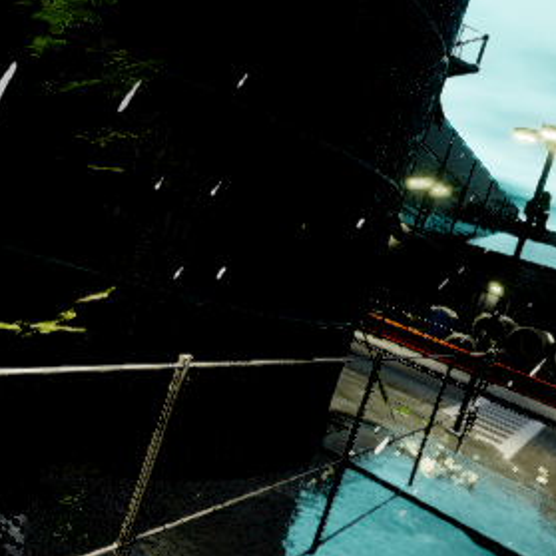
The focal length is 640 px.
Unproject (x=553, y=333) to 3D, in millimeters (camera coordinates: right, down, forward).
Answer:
(17454, 3237, 45593)

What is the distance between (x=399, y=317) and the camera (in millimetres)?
46705

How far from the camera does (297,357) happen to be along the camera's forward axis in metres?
12.4

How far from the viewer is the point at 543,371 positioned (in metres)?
45.7

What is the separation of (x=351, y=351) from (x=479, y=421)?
7461 mm

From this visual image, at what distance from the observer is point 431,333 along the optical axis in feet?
148

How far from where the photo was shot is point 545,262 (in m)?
47.5

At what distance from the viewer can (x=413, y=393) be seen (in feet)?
90.4

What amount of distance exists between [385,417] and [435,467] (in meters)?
4.01

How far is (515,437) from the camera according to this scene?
2629 cm

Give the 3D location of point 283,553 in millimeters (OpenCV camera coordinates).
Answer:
(-15, 3907, 9868)

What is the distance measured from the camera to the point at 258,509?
10.9 meters

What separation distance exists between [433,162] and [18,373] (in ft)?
148

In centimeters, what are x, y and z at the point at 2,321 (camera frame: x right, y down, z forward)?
(-201, 31, 444)

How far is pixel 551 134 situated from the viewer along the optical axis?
20.6 m

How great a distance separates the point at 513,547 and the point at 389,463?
3.03 metres

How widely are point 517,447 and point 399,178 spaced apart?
14.3 metres
